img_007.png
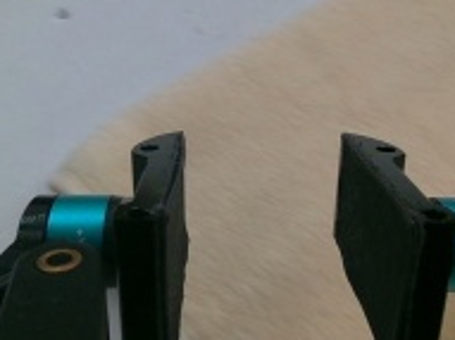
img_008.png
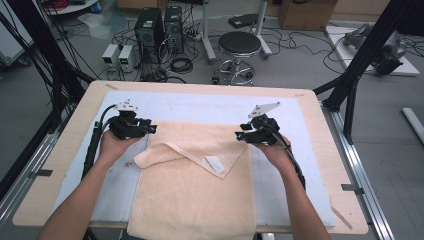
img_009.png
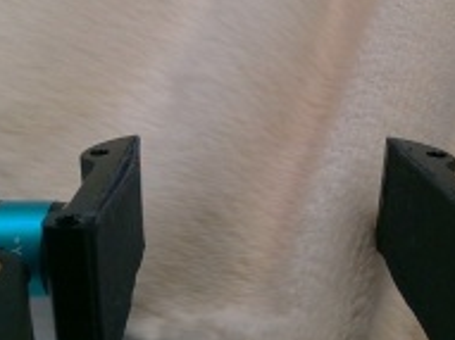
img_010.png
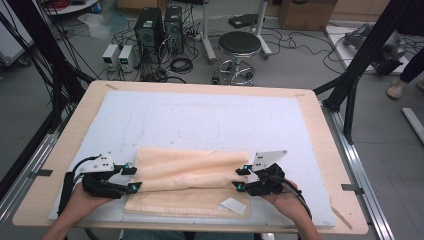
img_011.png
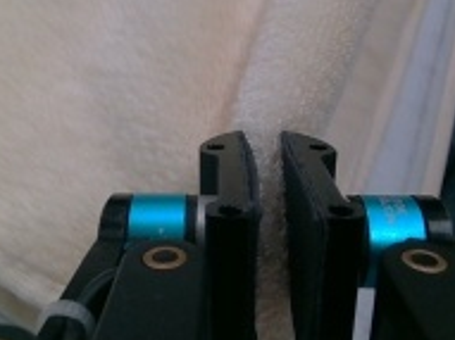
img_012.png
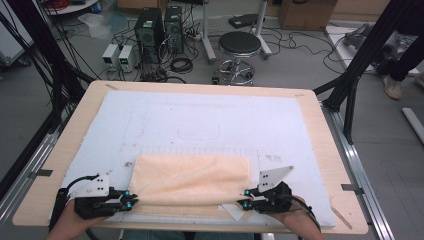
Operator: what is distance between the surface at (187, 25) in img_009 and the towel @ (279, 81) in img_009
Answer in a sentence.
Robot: The Euclidean distance from the surface at (187, 25) in img_009 to the towel @ (279, 81) in img_009 measures 42 millimetres.
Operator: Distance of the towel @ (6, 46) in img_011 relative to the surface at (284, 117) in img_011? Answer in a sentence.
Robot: The towel @ (6, 46) in img_011 lies at a distance from the surface at (284, 117) in img_011 of about 103 millimetres.
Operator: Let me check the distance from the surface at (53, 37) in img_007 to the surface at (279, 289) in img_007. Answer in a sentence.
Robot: The surface at (53, 37) in img_007 and the surface at (279, 289) in img_007 sit about 136 millimetres from each other.
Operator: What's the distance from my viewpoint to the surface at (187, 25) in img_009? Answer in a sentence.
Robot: In camera coordinates, the surface at (187, 25) in img_009 has a depth of 186 millimetres.
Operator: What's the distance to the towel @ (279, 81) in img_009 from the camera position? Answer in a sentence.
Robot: As far as I can tell, the towel @ (279, 81) in img_009 is 174 millimetres from the camera.
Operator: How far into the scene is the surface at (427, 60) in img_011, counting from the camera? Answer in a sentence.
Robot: The range from the camera to the surface at (427, 60) in img_011 is 197 millimetres.
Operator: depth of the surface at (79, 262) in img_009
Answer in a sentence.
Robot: The camera is separated from the surface at (79, 262) in img_009 by 72 millimetres.
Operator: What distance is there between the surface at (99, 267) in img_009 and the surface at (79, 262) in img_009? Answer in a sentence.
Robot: The vector from the surface at (99, 267) in img_009 to the surface at (79, 262) in img_009 has a length of 3 millimetres.
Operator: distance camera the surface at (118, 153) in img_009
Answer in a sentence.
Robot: The surface at (118, 153) in img_009 sits 97 millimetres from the camera.
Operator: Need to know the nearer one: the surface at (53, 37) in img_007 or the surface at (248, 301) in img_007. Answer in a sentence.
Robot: Comparing the surface at (53, 37) in img_007 with the surface at (248, 301) in img_007, the nearer to the camera is the surface at (248, 301) in img_007.
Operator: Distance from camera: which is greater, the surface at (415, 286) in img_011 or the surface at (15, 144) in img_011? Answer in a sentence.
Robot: Checking the surface at (415, 286) in img_011 against the surface at (15, 144) in img_011, the farther from the camera turns out to be the surface at (15, 144) in img_011.
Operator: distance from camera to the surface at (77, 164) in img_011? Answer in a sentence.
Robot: The z-distance from the camera to the surface at (77, 164) in img_011 is 154 millimetres.
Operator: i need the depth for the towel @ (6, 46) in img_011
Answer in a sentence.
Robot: The camera depth at the towel @ (6, 46) in img_011 is 175 millimetres.
